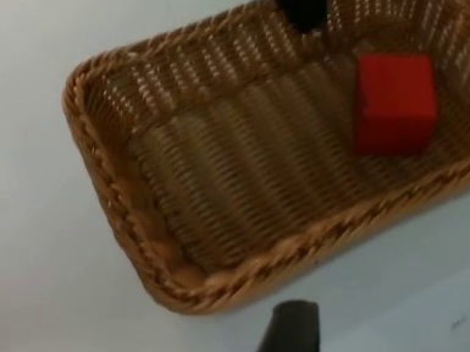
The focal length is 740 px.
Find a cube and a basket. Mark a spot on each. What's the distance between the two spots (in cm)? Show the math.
Cube: at (397, 100), depth ~ 48.8 cm
Basket: at (84, 143), depth ~ 46.5 cm
Offset in the image plane ~ 20.0 cm
Depth offset = 48.8 - 46.5 = 2.3 cm
Distance = sqrt(offset in the image plane**2 + depth offset**2) = sqrt(20.0**2 + 2.3**2) = 20.1 cm
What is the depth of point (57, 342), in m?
0.461
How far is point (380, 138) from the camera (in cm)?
50.8
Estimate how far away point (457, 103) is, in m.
0.561
